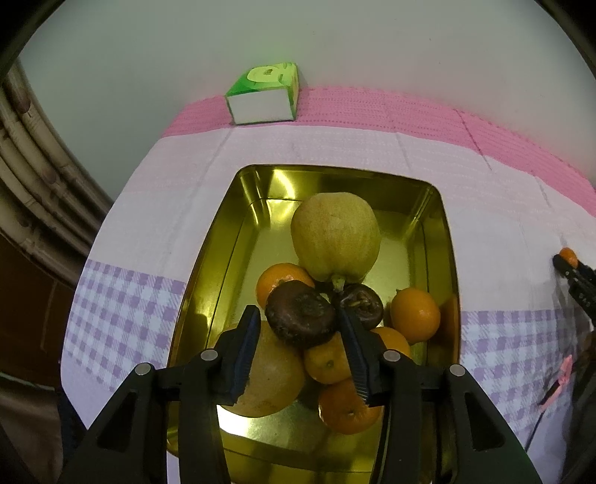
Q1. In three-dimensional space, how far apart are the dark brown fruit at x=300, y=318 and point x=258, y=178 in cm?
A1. 13.9

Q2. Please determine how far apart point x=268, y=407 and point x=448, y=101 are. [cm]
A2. 52.7

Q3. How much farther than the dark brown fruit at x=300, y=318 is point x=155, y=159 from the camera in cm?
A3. 18.5

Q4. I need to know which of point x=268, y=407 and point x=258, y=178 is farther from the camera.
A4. point x=258, y=178

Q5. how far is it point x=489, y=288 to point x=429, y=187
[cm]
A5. 11.1

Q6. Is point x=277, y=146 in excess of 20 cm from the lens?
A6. yes

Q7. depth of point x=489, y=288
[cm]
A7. 15.6

